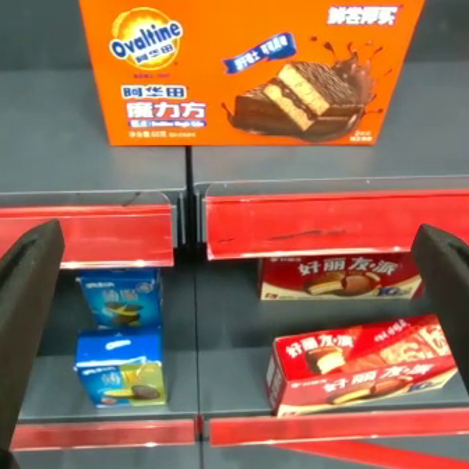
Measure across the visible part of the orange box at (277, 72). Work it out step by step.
True span: about 17.5 cm
Edges: (95, 72), (398, 72)
Span in the image = 398 - 95 = 303 px
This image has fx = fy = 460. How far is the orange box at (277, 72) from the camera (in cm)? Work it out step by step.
Distance from the camera = focal length * true span / span in the image = 460 * 17.5 / 303 = 26.6 cm
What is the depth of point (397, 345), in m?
0.540
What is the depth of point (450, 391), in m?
0.607
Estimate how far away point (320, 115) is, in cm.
28.6
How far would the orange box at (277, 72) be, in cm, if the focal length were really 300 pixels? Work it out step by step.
Distance from the camera = focal length * true span / span in the image = 300 * 17.5 / 303 = 17.3 cm
